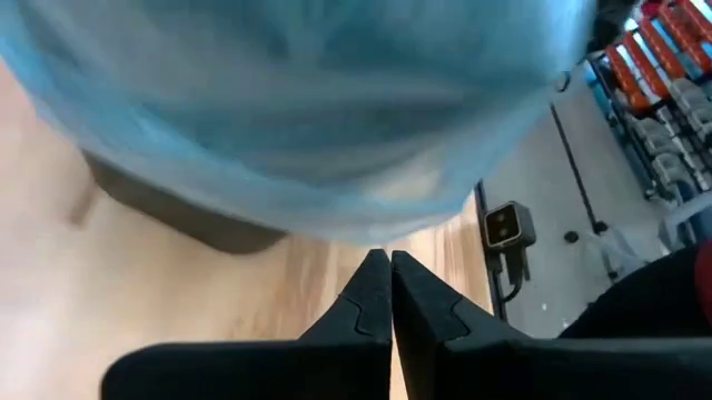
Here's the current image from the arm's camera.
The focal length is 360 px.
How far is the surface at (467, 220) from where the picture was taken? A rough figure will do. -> Looks like 17 inches.
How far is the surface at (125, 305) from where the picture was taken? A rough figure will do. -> Looks like 9 inches.
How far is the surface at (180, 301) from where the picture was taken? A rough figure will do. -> Looks like 9 inches.
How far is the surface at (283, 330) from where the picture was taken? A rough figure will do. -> Looks like 10 inches.
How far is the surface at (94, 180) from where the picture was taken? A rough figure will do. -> Looks like 9 inches.
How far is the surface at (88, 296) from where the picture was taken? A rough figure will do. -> Looks like 8 inches.
